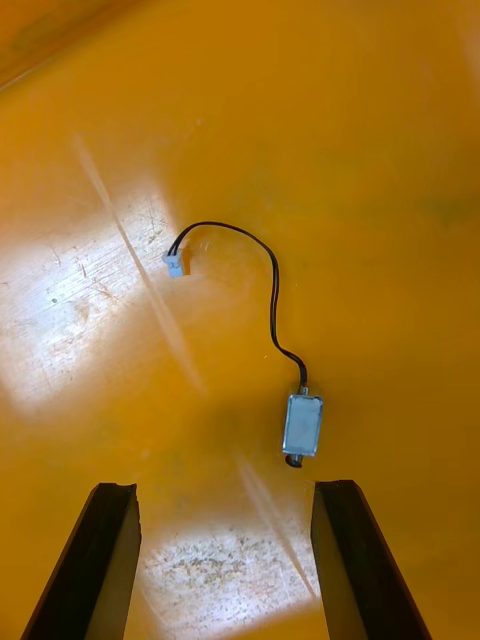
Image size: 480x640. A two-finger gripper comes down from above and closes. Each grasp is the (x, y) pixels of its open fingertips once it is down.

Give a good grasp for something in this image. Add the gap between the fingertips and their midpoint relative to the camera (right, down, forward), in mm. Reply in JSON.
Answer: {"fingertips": [[250, 410], [350, 418]], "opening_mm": 34, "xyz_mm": [24, 35, 133]}

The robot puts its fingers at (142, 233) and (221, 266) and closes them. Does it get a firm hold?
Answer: Yes

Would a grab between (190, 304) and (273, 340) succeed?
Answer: No

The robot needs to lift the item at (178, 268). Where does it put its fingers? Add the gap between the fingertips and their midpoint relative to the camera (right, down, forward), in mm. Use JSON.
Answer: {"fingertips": [[139, 230], [225, 263]], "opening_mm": 30, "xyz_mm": [-16, -21, 128]}

